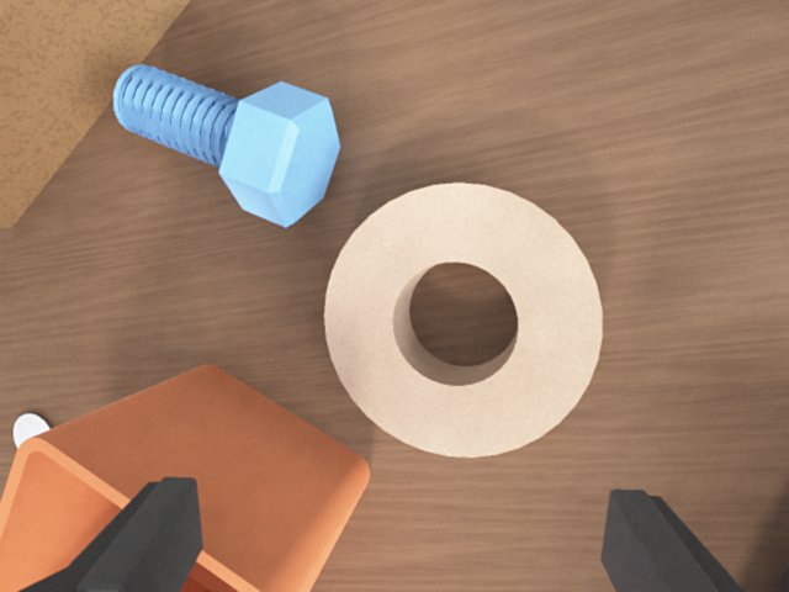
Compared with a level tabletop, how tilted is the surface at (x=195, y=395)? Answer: 90°
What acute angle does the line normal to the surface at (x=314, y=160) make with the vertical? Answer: 90°
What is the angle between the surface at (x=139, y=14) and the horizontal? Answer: 90°
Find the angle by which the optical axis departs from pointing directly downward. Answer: 17°
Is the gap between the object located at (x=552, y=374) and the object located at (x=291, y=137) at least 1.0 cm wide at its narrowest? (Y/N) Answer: Y
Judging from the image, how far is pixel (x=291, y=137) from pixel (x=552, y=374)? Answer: 8.5 cm
